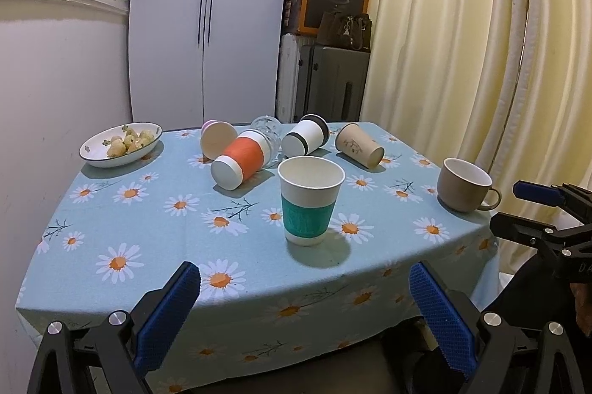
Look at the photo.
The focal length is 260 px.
Q: In a depth map from this camera where larger values mean farther, would the pink cup near column 217, row 137 have a smaller value than the teal-sleeved paper cup near column 310, row 201?
A: No.
Q: If you average the pixel positions of the pink cup near column 217, row 137 and the teal-sleeved paper cup near column 310, row 201, is the result to the left or right of the teal-sleeved paper cup near column 310, row 201?
A: Left.
Q: Sweeping the teal-sleeved paper cup near column 310, row 201 farther from the pink cup near column 217, row 137: fingers go on which side of the teal-sleeved paper cup near column 310, row 201, left or right, in the camera view?
A: Left.
Q: After mirroring the image left-to-right, would the tan paper cup near column 359, row 145 sit to the left or right of the orange-sleeved cup near column 242, row 161?
A: Left.
Q: Pulled directly away from the camera, would the pink cup near column 217, row 137 lead the way ahead of the teal-sleeved paper cup near column 310, row 201?
A: Yes.
Q: To crop the orange-sleeved cup near column 242, row 161 out of this picture while leaving the tan paper cup near column 359, row 145 in, which edge, left or right, should the crop come from?
A: Left.
